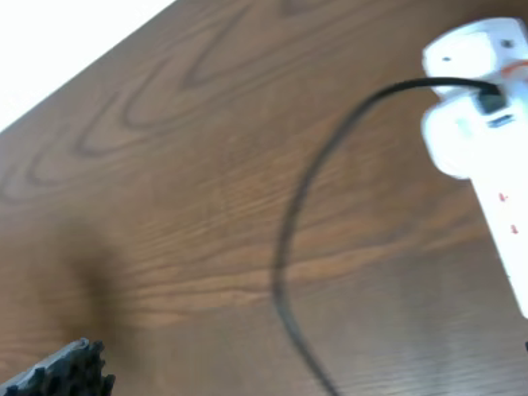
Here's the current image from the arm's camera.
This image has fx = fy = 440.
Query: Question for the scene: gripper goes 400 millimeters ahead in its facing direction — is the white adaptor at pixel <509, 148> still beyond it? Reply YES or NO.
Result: NO
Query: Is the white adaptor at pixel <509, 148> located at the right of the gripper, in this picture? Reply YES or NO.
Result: YES
